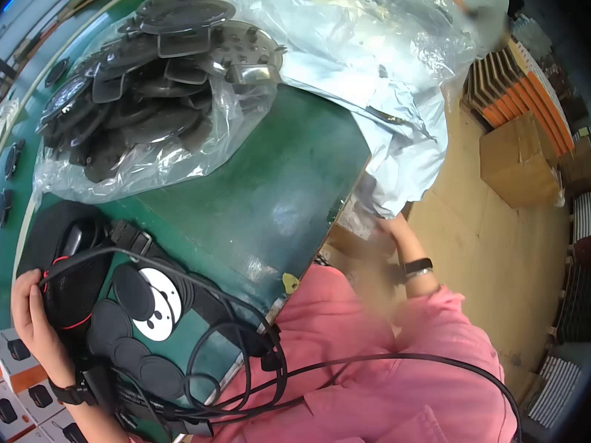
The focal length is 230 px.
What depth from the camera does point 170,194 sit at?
8.03 inches

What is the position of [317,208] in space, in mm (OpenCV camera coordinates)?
(21, -12, 215)

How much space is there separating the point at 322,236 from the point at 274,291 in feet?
0.223

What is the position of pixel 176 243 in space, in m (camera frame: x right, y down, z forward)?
(-0.114, 0.021, 0.197)

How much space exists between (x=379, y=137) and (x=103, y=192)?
315 millimetres

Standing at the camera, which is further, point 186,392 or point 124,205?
point 124,205

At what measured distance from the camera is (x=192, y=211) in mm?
205

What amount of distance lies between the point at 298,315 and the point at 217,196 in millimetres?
233

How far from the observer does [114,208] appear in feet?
0.627

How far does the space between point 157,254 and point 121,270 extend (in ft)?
0.146

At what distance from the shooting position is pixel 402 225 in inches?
15.93

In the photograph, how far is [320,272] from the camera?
0.391m

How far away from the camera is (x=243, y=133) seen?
0.696 feet

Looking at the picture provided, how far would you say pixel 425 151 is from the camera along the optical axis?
0.990 ft

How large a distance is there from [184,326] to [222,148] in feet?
0.579

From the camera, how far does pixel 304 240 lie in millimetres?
210

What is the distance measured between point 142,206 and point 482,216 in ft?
5.356

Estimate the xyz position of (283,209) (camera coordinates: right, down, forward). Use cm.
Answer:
(-1.2, -1.1, 21.2)

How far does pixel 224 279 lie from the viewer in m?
0.198

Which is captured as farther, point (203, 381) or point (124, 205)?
point (124, 205)

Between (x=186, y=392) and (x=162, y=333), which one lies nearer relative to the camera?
(x=186, y=392)
